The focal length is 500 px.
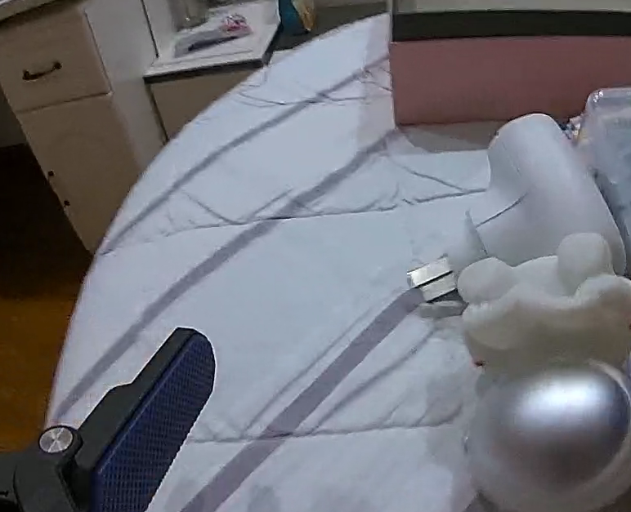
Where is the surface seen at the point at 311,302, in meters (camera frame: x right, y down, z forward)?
(-0.002, 0.016, 0.173)

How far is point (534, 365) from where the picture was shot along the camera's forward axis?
10.8cm

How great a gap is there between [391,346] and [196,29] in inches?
48.52

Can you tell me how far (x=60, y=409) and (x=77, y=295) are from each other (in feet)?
4.033

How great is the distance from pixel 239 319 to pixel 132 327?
0.043m

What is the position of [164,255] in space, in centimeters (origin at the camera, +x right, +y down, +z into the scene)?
(-6.2, 0.1, 20.2)

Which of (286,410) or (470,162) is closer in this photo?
(286,410)

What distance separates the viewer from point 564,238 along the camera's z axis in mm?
128

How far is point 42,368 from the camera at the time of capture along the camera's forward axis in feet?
3.607

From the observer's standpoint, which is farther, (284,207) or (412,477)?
(284,207)

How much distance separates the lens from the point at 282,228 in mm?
202

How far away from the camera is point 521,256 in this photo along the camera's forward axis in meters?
0.138

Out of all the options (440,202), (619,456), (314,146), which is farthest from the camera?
(314,146)

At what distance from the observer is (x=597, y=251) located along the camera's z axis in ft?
0.363

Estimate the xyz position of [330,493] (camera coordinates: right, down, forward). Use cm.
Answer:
(0.1, 6.4, 12.5)

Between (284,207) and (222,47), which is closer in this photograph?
(284,207)

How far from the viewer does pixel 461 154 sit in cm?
21.7

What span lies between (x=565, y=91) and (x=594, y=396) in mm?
178

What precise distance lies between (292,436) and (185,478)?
3.5cm

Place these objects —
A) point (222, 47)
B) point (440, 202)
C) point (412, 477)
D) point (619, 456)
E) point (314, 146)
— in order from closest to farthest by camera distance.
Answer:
point (619, 456) → point (412, 477) → point (440, 202) → point (314, 146) → point (222, 47)

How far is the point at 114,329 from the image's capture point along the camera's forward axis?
0.179 m

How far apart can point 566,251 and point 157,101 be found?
1138 mm

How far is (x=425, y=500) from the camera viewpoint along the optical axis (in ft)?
0.390
